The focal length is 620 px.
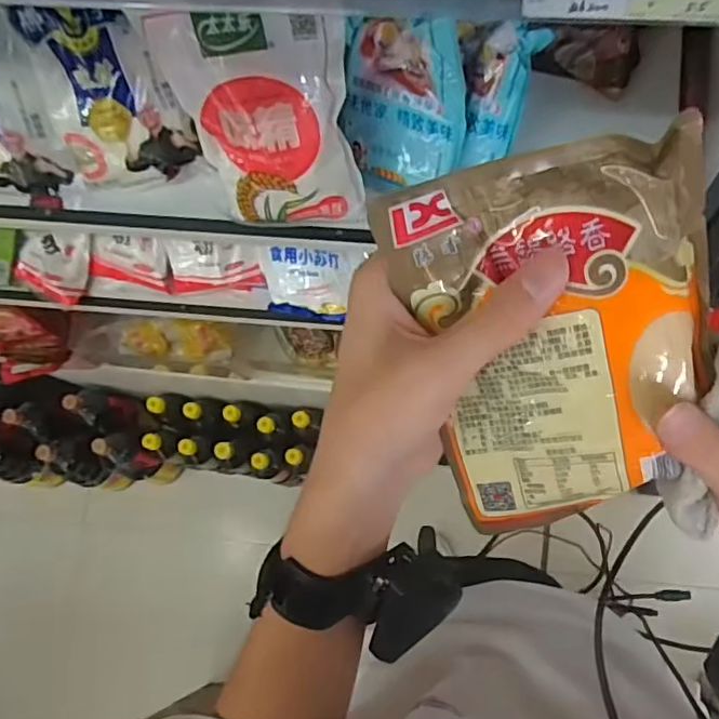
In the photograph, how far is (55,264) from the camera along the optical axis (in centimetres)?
91.7

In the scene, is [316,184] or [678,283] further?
[316,184]

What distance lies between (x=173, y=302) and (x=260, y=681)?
2.138 ft

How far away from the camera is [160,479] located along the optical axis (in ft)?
5.357

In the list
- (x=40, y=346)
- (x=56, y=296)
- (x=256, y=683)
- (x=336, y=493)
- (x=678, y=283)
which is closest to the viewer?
(x=678, y=283)

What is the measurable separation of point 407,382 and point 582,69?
50.6cm

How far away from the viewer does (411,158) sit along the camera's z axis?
23.31 inches

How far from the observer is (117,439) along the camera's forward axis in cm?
146.8

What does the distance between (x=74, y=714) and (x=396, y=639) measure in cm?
152.0

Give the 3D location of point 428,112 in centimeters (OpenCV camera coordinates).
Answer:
(6.5, -20.7, 56.2)

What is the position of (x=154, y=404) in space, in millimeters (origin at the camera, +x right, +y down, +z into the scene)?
(-442, 112, 1468)

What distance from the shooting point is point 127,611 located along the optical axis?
1.558 meters

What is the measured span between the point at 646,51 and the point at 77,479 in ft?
4.736

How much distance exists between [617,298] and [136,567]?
62.18 inches

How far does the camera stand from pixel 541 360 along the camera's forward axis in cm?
25.5

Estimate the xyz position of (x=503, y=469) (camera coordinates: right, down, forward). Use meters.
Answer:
(0.070, 0.053, 0.285)

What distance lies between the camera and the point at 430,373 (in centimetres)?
24.2

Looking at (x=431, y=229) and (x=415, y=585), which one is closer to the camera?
(x=431, y=229)

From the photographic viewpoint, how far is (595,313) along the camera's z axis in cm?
24.1

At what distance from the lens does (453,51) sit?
0.513 metres

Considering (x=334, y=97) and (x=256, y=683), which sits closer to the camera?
(x=256, y=683)

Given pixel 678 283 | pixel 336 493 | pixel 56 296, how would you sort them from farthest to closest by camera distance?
pixel 56 296 → pixel 336 493 → pixel 678 283

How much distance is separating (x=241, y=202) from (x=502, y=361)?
1.293 feet
